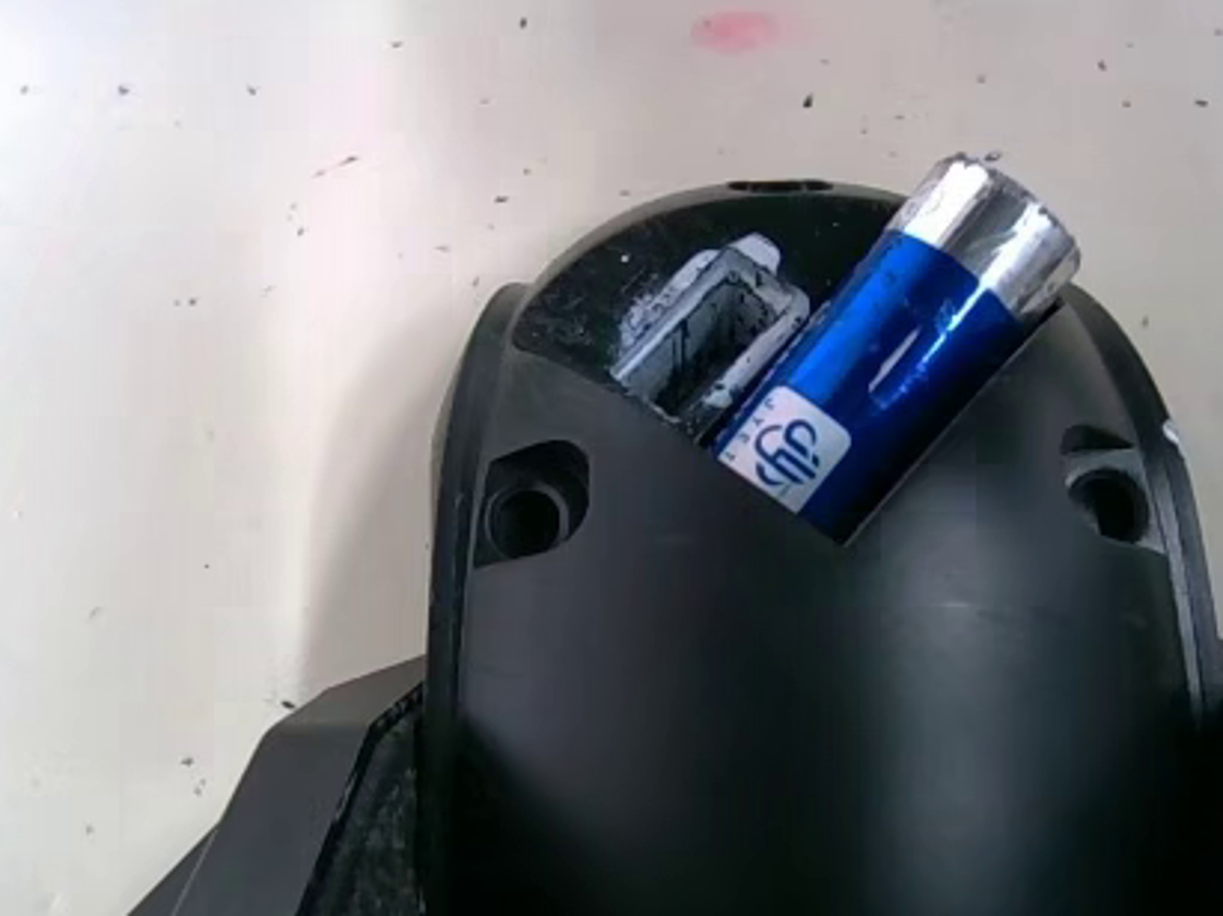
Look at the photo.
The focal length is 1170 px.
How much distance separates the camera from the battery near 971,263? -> Depth: 8.5 cm.
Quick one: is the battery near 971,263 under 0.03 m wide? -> yes
